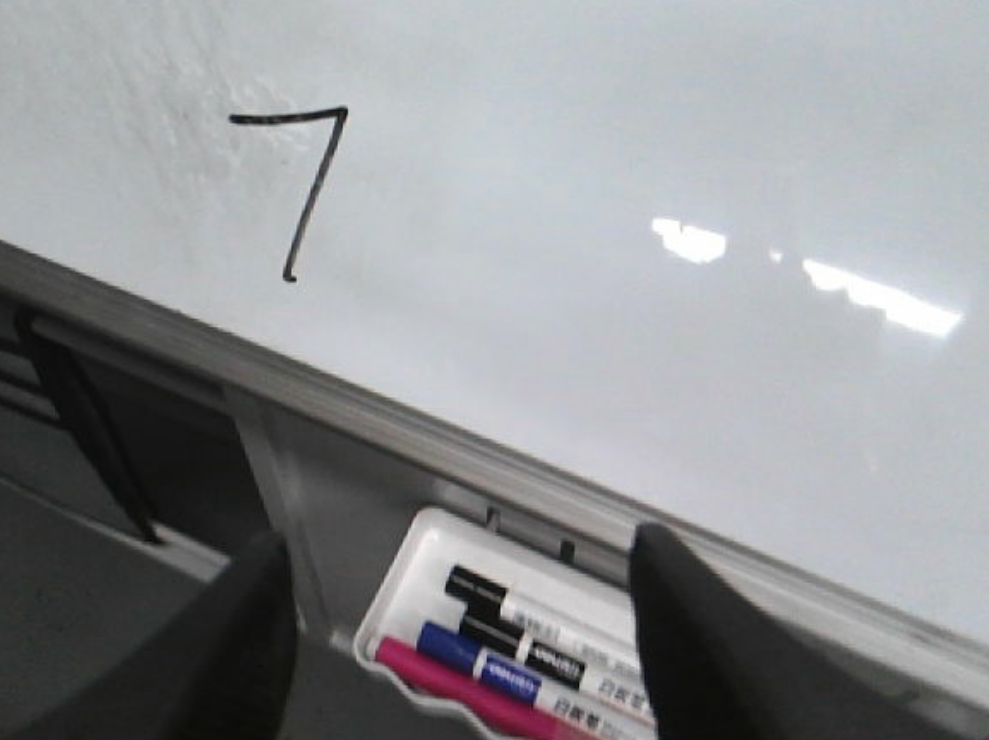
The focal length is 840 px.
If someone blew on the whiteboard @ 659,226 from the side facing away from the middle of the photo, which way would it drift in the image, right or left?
left
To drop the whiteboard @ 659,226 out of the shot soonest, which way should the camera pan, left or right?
left
